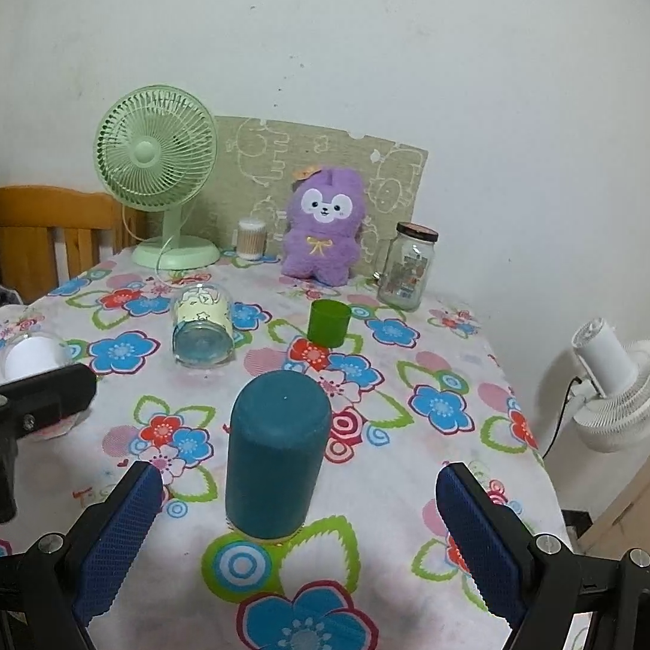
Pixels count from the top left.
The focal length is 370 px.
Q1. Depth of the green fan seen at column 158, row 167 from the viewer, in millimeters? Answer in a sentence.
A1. The distance from the camera to the green fan seen at column 158, row 167 is 488 millimeters.

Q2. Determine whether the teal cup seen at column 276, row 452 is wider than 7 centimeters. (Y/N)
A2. N

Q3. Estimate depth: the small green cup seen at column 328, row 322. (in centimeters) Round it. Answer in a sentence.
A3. Relative to the camera, the small green cup seen at column 328, row 322 sits at a depth of 45 centimeters.

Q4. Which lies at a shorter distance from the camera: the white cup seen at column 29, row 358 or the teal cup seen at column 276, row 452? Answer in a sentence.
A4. Between the white cup seen at column 29, row 358 and the teal cup seen at column 276, row 452, the one more in the foreground is the teal cup.

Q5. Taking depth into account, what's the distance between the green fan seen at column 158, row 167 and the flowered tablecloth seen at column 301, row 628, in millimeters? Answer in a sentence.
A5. The straight-line distance between the green fan seen at column 158, row 167 and the flowered tablecloth seen at column 301, row 628 is 603 millimeters.

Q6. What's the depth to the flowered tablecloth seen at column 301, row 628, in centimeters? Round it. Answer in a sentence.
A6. In camera coordinates, the flowered tablecloth seen at column 301, row 628 has a depth of 18 centimeters.

